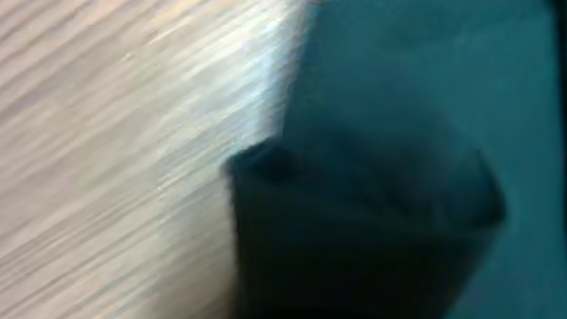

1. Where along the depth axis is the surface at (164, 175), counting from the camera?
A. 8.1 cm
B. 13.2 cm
B. 13.2 cm
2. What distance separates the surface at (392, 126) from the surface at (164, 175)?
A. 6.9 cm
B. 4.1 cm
A. 6.9 cm
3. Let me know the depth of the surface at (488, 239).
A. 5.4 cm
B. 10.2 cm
B. 10.2 cm
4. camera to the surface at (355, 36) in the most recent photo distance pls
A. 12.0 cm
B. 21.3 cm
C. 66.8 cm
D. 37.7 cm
A. 12.0 cm
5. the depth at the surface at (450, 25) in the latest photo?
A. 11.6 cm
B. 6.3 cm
A. 11.6 cm
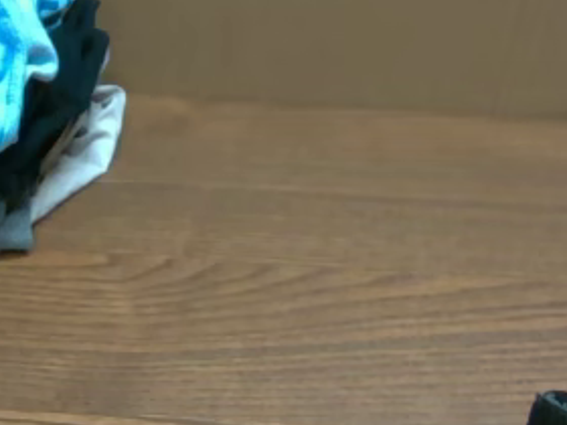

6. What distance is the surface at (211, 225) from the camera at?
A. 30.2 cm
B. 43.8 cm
B. 43.8 cm
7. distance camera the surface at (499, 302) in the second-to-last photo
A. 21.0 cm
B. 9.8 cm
B. 9.8 cm
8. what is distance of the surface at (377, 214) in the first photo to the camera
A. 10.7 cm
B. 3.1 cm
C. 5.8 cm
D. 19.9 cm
A. 10.7 cm
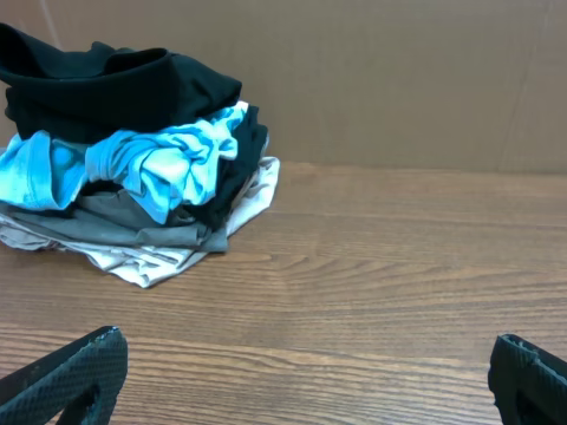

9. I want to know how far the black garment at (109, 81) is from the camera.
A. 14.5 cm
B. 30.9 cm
B. 30.9 cm
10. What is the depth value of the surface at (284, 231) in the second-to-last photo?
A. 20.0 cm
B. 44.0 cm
B. 44.0 cm
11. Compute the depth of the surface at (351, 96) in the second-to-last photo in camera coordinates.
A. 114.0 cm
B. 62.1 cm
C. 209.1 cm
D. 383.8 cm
B. 62.1 cm
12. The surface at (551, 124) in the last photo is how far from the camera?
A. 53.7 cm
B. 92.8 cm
A. 53.7 cm
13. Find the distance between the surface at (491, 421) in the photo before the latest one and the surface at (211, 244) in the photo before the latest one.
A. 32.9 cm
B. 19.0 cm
B. 19.0 cm
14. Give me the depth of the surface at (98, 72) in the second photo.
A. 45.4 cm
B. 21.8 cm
A. 45.4 cm
